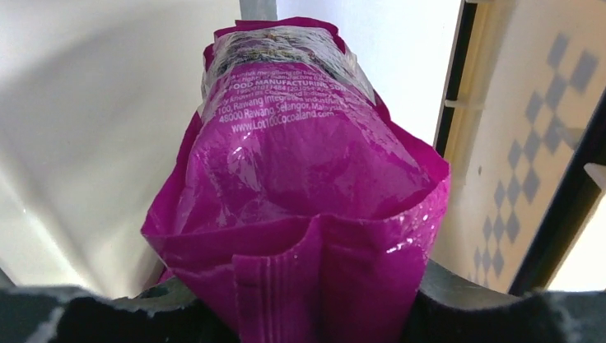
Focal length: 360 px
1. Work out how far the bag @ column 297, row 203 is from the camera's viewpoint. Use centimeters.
approx. 7.3 centimeters
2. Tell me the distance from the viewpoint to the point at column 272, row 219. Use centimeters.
approx. 7.2 centimeters
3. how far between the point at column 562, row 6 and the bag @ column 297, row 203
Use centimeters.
approx. 13.7 centimeters
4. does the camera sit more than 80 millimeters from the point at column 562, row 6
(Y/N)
Y
